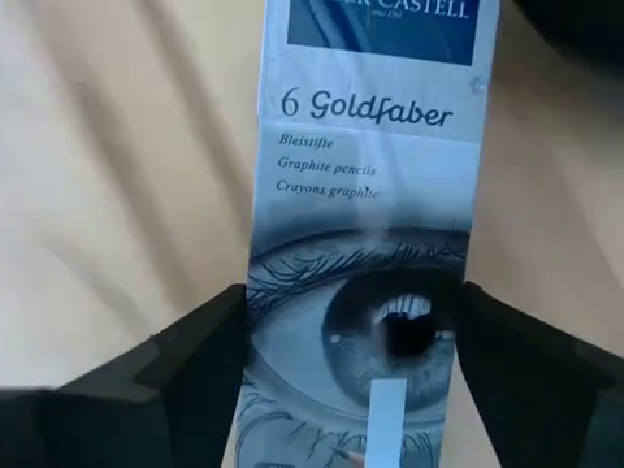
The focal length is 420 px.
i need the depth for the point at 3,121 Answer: 138 mm
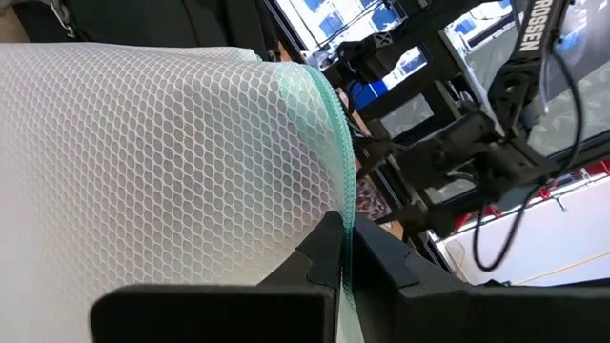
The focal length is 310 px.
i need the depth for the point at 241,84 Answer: 111 mm
